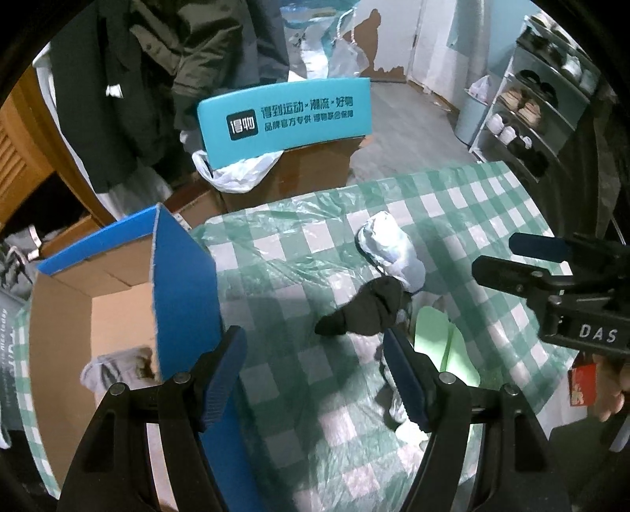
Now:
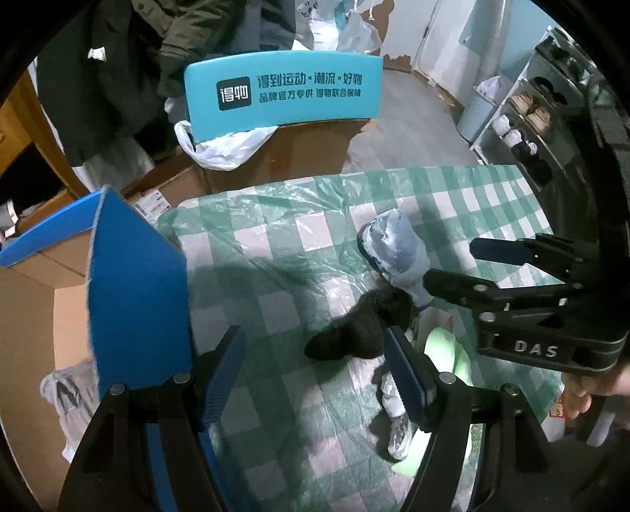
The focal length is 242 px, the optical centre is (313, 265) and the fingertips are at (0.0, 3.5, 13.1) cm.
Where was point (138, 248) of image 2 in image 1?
[184, 256]
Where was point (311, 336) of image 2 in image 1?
[319, 320]
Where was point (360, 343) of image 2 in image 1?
[361, 324]
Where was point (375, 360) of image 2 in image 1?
[376, 338]
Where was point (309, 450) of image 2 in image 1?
[322, 420]
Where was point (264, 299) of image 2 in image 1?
[280, 292]
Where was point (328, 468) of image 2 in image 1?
[340, 437]
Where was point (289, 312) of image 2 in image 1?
[302, 302]
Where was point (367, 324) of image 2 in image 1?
[367, 309]
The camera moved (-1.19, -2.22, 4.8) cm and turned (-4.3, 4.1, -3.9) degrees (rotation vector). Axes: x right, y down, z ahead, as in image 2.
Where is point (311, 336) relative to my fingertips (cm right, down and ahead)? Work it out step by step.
Match in image 1: (319, 320)
Lens distortion: small
With the camera's turn undone = (319, 320) rotated by (4.3, -4.1, 3.9) degrees = (299, 301)
Shift in y = 301 - 336 = -35 px
Pixels from centre = 301 - 265 = 36 px
Depth = (focal length * move down - pixels from centre * move ahead) / shift = (242 * (-2.22) - 36 * 4.8) / (-35) = (-537.24 - 172.8) / (-35) = -710.04 / (-35) = 20.3 cm
Right of the camera = (x - centre x) * depth / focal length = (311 - 313) * 20.3 / 242 = -0.2 cm
Down from the camera = (y - centre y) * depth / focal length = (336 - 265) * 20.3 / 242 = 6.0 cm
From the fingertips = (right, down, depth) - fingertips = (-0.2, 6.0, 20.3) - (0.0, 3.5, 13.1) = (-0.2, 2.5, 7.2) cm
Between the fingers? no
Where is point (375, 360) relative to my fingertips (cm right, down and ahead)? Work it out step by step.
Match in image 1: (376, 338)
Lens distortion: too large to triangulate
Estimated depth ≈ 20.2 cm
Right of the camera ≈ 5.6 cm
Down from the camera ≈ 8.6 cm
From the fingertips = (right, down, depth) - fingertips = (5.6, 8.6, 20.2) - (0.0, 3.5, 13.1) = (5.6, 5.1, 7.1) cm
Between the fingers? no
